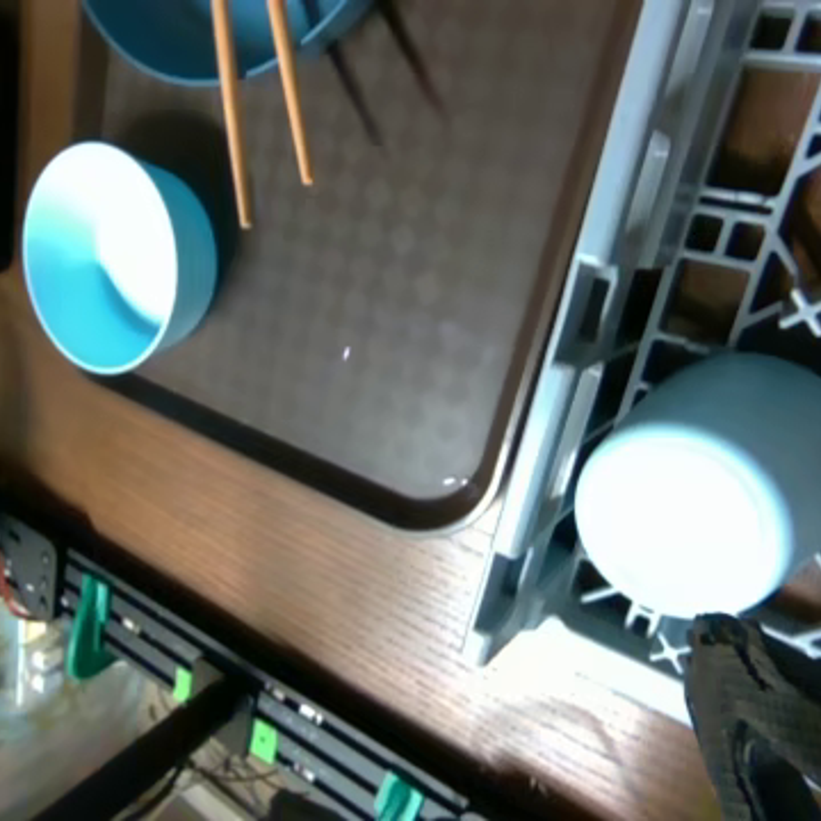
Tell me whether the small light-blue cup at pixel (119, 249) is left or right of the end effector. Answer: left
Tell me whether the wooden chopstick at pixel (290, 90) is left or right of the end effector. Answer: left
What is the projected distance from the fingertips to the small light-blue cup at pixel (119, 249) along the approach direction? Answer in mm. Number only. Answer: 365
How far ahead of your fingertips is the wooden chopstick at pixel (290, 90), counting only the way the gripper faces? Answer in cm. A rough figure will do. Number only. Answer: 24
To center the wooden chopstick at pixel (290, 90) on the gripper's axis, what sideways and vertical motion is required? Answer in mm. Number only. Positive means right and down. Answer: -10, -64
